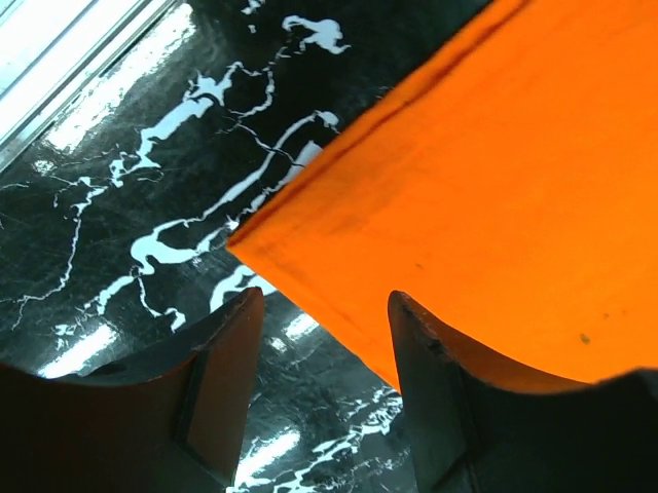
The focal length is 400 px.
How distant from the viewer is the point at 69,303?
0.578 feet

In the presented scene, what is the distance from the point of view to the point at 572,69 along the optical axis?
16.7cm

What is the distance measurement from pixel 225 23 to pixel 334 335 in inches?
5.93

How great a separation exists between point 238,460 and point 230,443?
0.014 m

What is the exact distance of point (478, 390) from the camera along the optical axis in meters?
0.064

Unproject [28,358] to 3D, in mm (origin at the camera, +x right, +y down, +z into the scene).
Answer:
(-142, 51, 186)

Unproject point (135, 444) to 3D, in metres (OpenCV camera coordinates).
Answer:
(-0.028, 0.027, 0.056)

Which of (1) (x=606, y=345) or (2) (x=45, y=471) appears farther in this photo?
(1) (x=606, y=345)

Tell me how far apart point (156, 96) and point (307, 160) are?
0.061m

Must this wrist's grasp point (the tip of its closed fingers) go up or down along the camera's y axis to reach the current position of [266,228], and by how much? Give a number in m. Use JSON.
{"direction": "up", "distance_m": 0.029}

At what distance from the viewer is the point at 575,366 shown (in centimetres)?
27.0

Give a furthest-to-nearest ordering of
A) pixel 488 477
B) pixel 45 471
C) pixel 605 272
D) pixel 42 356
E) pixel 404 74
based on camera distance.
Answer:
1. pixel 605 272
2. pixel 42 356
3. pixel 404 74
4. pixel 488 477
5. pixel 45 471

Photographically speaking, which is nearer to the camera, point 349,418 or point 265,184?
point 265,184

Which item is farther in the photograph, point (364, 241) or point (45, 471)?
point (364, 241)

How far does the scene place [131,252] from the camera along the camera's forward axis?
6.68 inches

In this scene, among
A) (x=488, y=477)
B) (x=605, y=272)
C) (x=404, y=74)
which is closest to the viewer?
(x=488, y=477)

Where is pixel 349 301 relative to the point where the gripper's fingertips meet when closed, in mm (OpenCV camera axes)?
(11, 7, 54)

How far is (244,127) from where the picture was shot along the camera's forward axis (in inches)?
6.06

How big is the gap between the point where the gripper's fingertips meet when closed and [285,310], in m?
0.058

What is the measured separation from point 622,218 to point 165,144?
229 mm

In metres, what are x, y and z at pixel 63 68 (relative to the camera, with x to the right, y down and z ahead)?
(-0.090, -0.061, 0.133)

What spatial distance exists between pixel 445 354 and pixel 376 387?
16.8cm

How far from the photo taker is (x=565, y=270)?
0.224 m

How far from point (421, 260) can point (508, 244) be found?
0.158ft

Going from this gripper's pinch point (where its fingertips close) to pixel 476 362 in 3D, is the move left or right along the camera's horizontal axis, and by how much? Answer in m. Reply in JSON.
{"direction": "right", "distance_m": 0.033}

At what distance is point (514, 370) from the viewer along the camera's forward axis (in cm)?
8.0

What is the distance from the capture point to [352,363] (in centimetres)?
23.0
